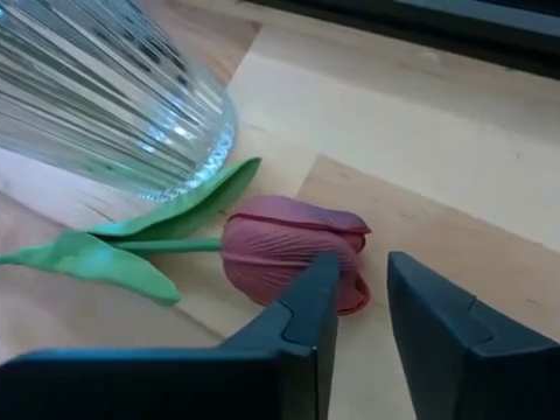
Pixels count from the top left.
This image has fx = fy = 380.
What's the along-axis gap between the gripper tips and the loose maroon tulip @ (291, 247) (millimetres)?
6 millimetres.
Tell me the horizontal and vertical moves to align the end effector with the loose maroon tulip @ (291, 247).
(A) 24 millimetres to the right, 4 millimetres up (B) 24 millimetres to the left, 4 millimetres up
(B)
